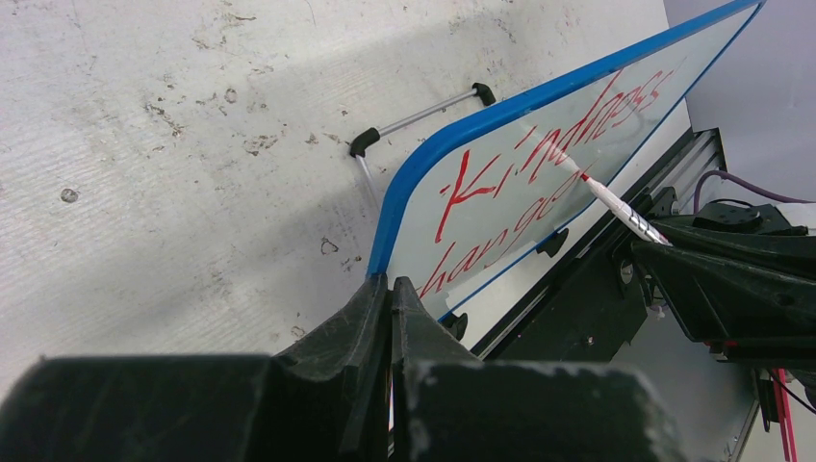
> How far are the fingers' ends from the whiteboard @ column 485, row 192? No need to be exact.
5cm.
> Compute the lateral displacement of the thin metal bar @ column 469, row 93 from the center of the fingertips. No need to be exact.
6cm to the right.
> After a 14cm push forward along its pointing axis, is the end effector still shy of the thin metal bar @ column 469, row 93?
Yep.
